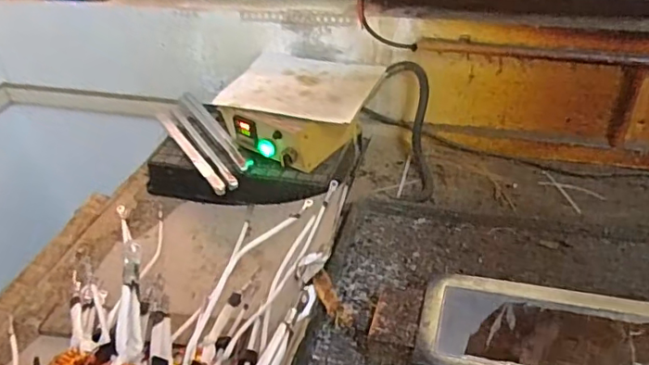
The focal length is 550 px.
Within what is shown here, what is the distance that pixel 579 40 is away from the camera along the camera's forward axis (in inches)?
35.86

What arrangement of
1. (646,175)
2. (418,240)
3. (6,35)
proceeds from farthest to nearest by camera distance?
(6,35), (646,175), (418,240)

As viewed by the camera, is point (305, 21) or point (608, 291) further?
point (305, 21)

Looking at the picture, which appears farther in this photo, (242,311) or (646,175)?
(646,175)

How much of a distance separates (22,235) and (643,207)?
1567 millimetres

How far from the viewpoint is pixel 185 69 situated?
3.924 feet

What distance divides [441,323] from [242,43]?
725 millimetres

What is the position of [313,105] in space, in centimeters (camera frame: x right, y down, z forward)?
(-1.7, -13.0, 95.0)

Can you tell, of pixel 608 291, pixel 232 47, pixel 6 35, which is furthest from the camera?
pixel 6 35

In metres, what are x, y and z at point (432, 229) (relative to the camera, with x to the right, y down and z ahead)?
(0.173, 0.075, 0.867)

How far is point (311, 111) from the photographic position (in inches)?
36.96

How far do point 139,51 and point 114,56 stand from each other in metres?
0.078

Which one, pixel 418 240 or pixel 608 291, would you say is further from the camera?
pixel 418 240

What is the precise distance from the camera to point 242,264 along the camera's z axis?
0.879m

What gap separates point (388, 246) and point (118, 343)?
41.4cm

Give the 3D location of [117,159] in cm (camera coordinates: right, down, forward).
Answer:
(-65.8, -6.9, 178.9)

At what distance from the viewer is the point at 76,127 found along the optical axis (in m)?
1.595

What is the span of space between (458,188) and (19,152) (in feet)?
3.713

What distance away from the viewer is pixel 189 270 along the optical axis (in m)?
0.872

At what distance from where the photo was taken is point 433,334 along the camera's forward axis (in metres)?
0.609

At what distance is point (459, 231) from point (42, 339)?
2.117 ft

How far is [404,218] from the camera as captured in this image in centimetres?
89.2

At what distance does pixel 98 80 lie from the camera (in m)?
1.407
